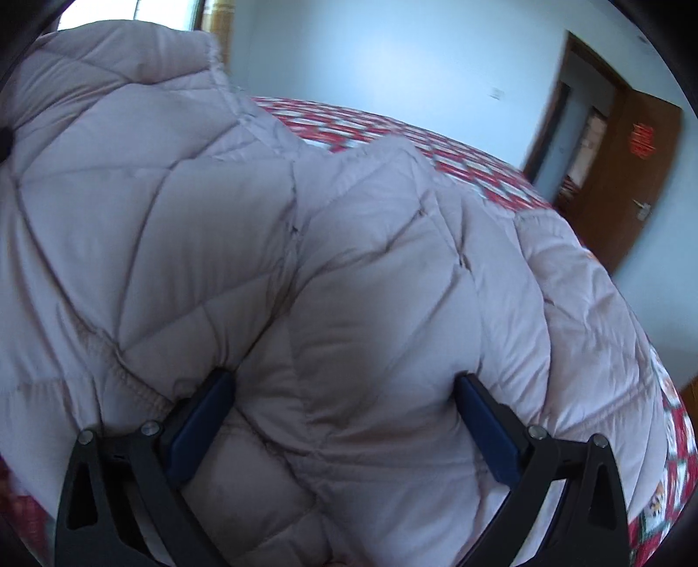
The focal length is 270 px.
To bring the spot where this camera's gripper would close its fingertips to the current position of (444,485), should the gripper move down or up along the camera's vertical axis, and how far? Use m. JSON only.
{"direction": "down", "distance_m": 0.028}

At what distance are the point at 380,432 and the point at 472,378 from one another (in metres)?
0.04

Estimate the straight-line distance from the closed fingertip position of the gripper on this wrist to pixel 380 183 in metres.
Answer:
0.10

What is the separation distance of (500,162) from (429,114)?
1176 mm

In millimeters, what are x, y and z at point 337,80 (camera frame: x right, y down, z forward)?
(-29, -1733, 1618)

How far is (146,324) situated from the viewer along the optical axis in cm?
8.1

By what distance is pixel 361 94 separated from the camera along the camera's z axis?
1671 millimetres

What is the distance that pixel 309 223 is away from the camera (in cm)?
13.0

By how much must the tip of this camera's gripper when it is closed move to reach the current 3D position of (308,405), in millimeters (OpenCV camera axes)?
(-13, 2, -40)

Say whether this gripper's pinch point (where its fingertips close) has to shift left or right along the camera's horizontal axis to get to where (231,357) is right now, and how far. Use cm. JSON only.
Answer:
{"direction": "left", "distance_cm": 4.7}

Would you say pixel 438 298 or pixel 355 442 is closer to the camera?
pixel 355 442

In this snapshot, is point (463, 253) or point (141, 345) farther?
point (463, 253)

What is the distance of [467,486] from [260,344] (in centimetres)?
9.9

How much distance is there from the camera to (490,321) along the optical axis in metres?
0.11

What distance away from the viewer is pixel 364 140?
507mm

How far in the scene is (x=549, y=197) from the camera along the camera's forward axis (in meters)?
3.02

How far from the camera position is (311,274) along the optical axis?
116mm

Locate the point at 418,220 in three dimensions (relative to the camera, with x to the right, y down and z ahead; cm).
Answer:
(4.1, -4.1, 13.2)

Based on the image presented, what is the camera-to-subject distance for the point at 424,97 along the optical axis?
1.58 meters

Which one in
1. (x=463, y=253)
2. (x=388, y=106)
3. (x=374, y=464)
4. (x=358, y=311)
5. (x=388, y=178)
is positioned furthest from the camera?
(x=388, y=106)

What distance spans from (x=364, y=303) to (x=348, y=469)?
0.201 feet

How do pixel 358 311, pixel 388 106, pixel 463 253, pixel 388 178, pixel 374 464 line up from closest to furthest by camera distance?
pixel 374 464
pixel 358 311
pixel 463 253
pixel 388 178
pixel 388 106

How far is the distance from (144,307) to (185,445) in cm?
5.3

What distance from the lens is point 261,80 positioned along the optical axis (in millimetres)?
1667

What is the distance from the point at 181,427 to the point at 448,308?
0.11m

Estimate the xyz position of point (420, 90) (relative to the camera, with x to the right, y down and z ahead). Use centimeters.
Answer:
(61.3, -160.6, 154.3)

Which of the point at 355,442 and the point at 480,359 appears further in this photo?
the point at 480,359
